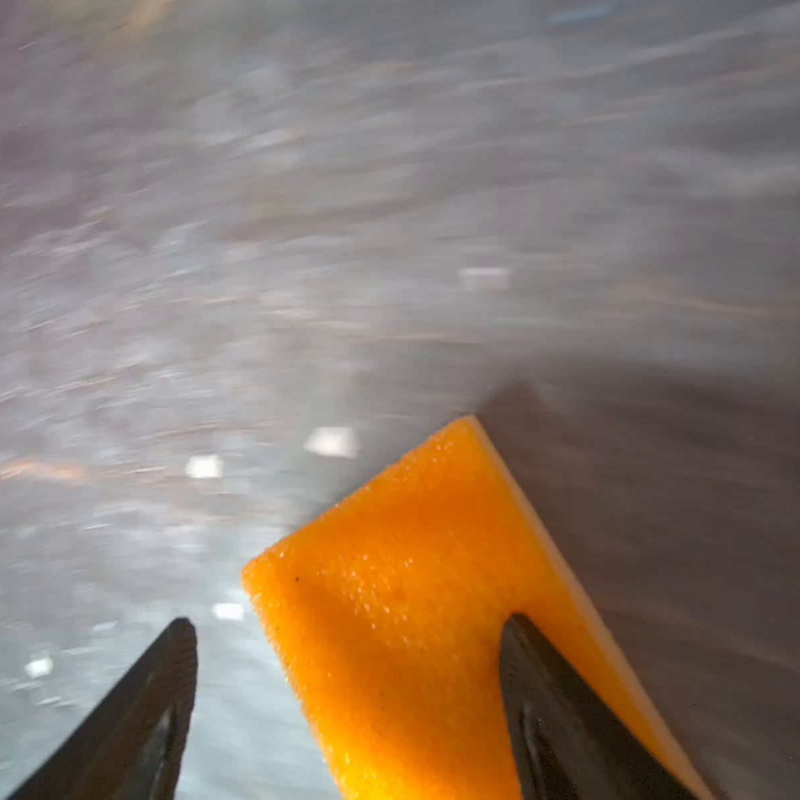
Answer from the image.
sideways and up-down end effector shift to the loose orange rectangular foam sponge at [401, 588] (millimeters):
right by 14, up by 7
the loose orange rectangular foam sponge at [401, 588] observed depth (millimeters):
98
